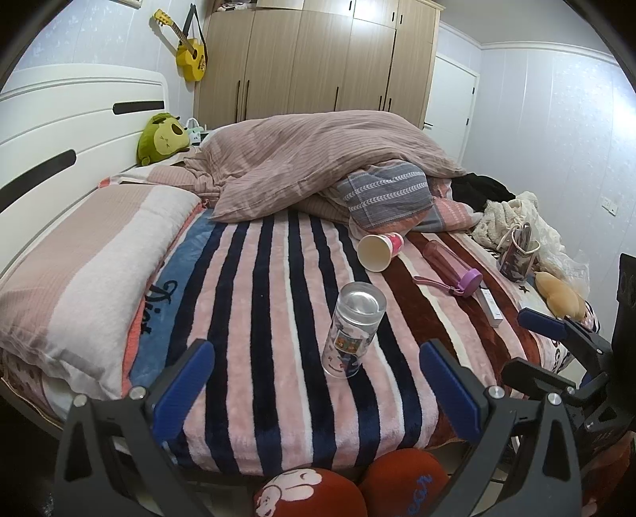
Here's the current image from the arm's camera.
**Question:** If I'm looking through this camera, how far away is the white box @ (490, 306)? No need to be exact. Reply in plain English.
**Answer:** About 453 mm.

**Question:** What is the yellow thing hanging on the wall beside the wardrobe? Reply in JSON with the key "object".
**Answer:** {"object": "small guitar or ukulele"}

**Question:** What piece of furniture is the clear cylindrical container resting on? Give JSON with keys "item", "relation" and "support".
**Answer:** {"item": "clear cylindrical container", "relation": "on", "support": "bed"}

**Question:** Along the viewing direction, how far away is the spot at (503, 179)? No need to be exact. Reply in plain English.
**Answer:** Looks like 2051 mm.

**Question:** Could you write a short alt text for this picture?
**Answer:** A messy bedroom seen from above a bed with striped bedding, with gripper arms reaching in from the sides.

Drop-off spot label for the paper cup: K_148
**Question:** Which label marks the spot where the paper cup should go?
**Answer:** The paper cup should go to the spot labelled K_148.

